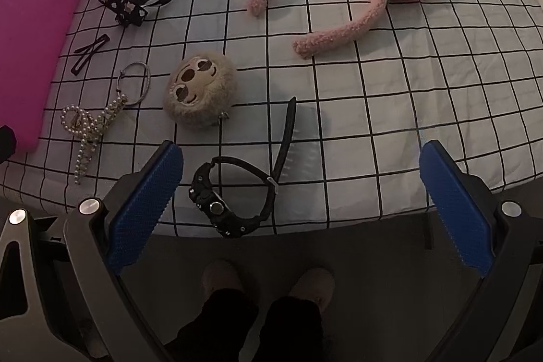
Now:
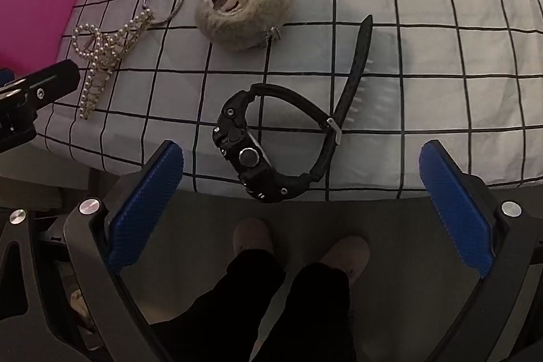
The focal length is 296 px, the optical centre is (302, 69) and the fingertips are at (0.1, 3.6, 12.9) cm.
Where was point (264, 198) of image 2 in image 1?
[230, 235]
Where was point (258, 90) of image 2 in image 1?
[217, 160]
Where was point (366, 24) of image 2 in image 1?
[291, 104]
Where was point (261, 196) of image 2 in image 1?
[228, 233]
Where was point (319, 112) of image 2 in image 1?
[261, 173]
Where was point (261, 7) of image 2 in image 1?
[213, 99]
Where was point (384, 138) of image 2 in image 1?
[312, 186]
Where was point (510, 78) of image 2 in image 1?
[410, 131]
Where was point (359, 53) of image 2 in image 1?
[287, 126]
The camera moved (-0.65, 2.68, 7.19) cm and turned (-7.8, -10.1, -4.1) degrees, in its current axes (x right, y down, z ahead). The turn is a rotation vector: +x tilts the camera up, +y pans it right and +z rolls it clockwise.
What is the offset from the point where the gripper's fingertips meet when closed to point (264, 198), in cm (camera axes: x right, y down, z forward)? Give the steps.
Match in image 1: (230, 235)
Lens distortion: too large to triangulate
Depth ≈ 14.5 cm
Right of the camera ≈ -2.0 cm
Down from the camera ≈ 6.9 cm
Offset = (right, down, depth) - fingertips = (-2.0, 6.9, 14.5) - (0.1, 3.6, 12.9) = (-2.1, 3.3, 1.6) cm
If I closed now, would that point be between the fingertips? no
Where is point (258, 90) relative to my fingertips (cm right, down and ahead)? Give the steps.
Match in image 1: (217, 160)
Lens distortion: too large to triangulate
Depth ≈ 16.3 cm
Right of the camera = (x - centre x) * depth / focal length = (258 - 302) * 16.3 / 296 = -2.4 cm
Down from the camera = (y - centre y) * depth / focal length = (90 - 69) * 16.3 / 296 = 1.2 cm
Offset = (right, down, depth) - fingertips = (-2.4, 1.2, 16.3) - (0.1, 3.6, 12.9) = (-2.5, -2.4, 3.4) cm
If I closed now, would that point be between the fingertips? no
